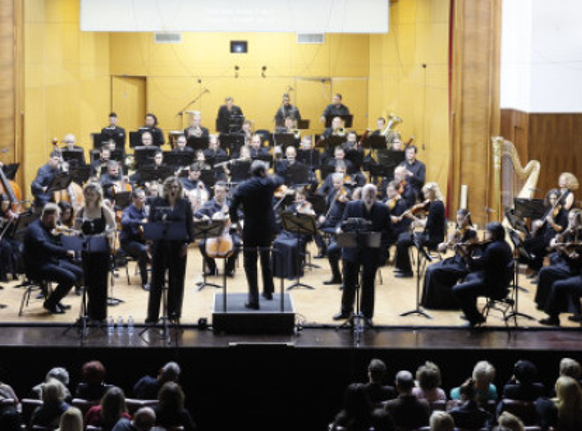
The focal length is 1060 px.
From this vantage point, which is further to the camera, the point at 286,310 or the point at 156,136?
the point at 156,136

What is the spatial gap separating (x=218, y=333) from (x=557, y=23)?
7.73 metres

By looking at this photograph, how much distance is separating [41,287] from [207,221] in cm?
199

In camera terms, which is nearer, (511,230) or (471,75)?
(511,230)

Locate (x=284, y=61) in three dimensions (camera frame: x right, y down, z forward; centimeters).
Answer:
(-11, -267, 1815)

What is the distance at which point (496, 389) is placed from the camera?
8629mm

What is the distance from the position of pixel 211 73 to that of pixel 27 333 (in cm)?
944

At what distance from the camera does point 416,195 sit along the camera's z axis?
12634 millimetres

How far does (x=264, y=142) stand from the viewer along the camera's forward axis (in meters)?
15.8

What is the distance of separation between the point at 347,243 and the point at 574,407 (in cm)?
320

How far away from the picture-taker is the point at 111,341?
9.30 m

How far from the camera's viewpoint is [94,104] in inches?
700

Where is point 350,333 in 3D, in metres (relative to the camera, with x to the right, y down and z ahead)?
(0.52, 1.04, 9.64)

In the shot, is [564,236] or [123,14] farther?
[123,14]

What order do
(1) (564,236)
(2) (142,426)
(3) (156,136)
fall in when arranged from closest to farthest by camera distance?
(2) (142,426) < (1) (564,236) < (3) (156,136)

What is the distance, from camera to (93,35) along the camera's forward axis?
1791 cm

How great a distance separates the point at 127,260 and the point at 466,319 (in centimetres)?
412

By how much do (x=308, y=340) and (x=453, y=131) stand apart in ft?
25.2

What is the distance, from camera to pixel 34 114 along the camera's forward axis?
16455 mm

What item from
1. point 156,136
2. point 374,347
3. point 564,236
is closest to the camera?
point 374,347

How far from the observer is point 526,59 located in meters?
14.9

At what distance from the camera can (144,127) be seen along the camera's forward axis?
1740cm

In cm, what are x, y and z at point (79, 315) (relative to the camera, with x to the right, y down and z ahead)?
(-207, 96, 1039)
